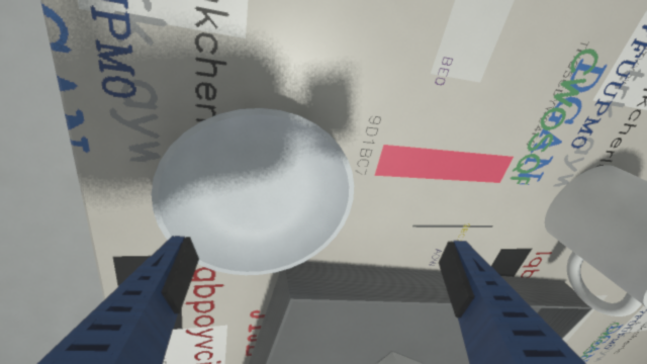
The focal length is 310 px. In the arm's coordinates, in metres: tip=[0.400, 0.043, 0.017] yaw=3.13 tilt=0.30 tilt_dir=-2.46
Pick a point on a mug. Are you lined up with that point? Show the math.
Mug: at (605, 234)
Spot straight below the gripper: (287, 150)
Offset right in the picture ~ 0.219 m
Offset up in the picture ~ -0.066 m
Picture right, in the arm's axes = (cos(yaw), sin(yaw)) = (cos(3.13), sin(3.13)) = (-1.000, 0.012)
Picture up, in the arm's axes = (-sin(yaw), cos(yaw)) = (-0.012, -1.000)
Move = offset right * picture right + offset up * picture up = 0.219 * (-1.000, 0.012) + (-0.066) * (-0.012, -1.000) = (-0.218, 0.069) m
New position = tip + move = (0.400, 0.043) + (-0.218, 0.069) = (0.182, 0.112) m
Distance to move = sqrt((-0.218)**2 + 0.069**2) = 0.229 m
Lined up (within 0.02 m)? 0.229 >= 0.02, so no
